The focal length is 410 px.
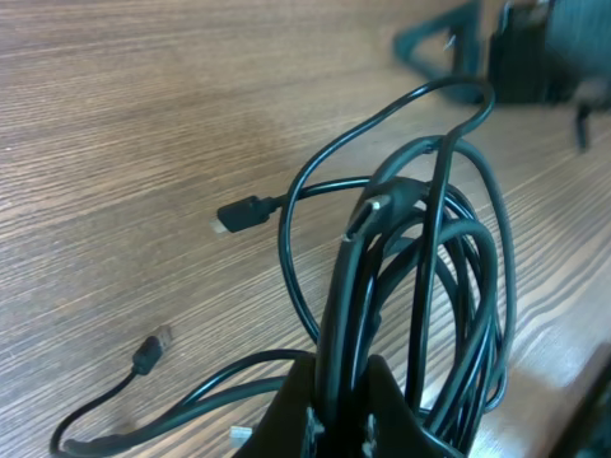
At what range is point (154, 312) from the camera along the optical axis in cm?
25.7

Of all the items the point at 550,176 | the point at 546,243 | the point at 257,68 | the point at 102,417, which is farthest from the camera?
the point at 550,176

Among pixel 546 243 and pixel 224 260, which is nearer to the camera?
pixel 224 260

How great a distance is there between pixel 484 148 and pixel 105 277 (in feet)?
1.280

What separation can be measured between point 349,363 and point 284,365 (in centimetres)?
20.9

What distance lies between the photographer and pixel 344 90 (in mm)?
377

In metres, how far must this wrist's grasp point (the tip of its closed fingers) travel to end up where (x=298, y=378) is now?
0.019

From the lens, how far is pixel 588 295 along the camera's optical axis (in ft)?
1.506

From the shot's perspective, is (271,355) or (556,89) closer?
(556,89)

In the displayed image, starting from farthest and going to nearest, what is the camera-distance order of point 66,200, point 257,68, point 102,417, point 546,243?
point 546,243, point 257,68, point 66,200, point 102,417

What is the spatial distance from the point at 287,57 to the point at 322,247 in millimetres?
169

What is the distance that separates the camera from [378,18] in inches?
16.83

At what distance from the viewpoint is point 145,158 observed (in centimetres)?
28.2

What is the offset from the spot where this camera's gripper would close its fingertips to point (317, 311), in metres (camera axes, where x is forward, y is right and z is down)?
(0.208, 0.002, 0.026)

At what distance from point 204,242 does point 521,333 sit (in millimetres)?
316

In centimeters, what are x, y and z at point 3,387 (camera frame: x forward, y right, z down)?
(21.8, -15.0, 7.9)

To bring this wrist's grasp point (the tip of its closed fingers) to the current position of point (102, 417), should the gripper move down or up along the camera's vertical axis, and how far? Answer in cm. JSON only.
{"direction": "down", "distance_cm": 6.8}

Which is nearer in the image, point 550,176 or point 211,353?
point 211,353

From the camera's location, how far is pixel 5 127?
252mm

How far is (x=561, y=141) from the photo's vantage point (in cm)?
52.8

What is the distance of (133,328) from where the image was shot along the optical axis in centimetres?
24.9

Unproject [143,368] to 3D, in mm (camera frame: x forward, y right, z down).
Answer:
(239, -90, 78)

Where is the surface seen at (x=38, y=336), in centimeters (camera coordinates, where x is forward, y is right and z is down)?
(23.0, -14.0, 5.7)

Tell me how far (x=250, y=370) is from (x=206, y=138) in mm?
165

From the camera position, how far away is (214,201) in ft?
0.962

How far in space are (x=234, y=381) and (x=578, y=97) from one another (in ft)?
0.896

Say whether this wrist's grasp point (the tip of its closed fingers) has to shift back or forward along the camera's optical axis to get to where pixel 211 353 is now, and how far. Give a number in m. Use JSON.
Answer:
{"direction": "forward", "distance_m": 0.169}
